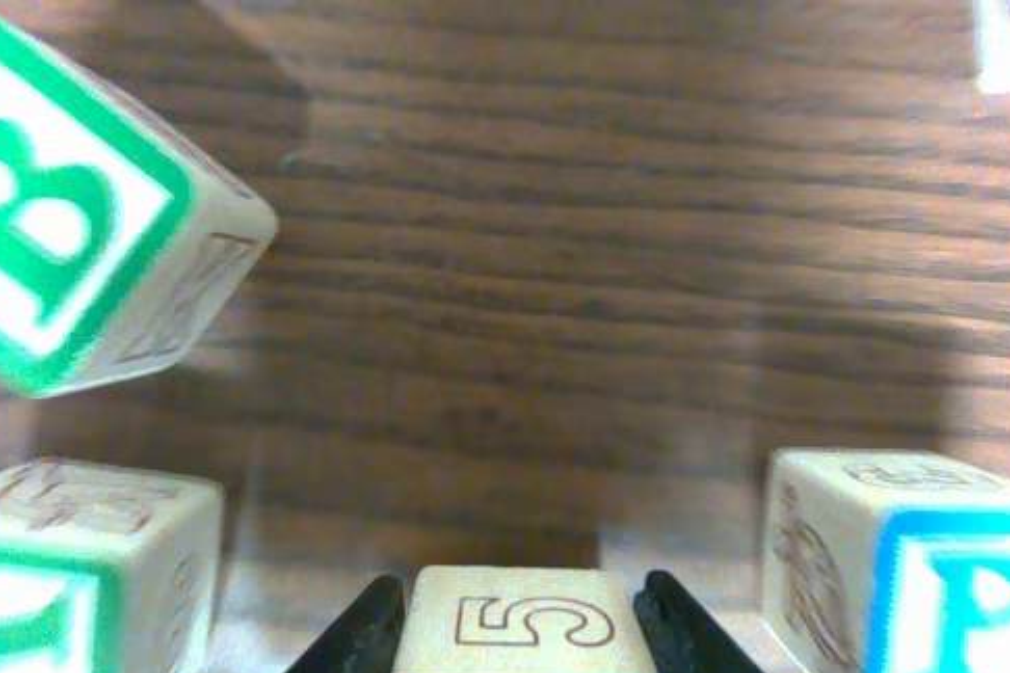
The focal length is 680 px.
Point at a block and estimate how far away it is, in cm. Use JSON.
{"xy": [30, 582], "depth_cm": 7.4}
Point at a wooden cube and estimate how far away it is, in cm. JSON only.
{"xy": [522, 671], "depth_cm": 7.5}
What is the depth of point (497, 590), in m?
0.091
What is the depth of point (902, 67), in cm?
10.4
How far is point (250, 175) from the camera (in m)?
0.100
